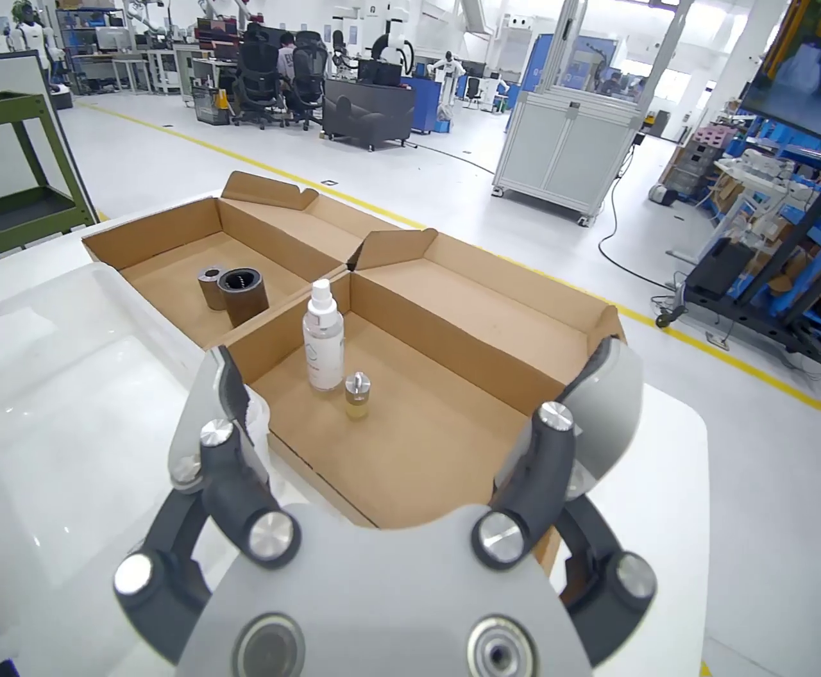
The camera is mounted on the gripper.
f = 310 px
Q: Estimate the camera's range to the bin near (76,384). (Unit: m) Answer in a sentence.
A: Relative to the camera, the bin near (76,384) sits at a depth of 0.321 m.
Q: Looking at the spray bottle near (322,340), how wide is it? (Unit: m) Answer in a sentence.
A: The true width of the spray bottle near (322,340) is 0.038 m.
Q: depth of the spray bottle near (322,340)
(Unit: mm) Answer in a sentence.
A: From the lens, the spray bottle near (322,340) is about 297 mm away.
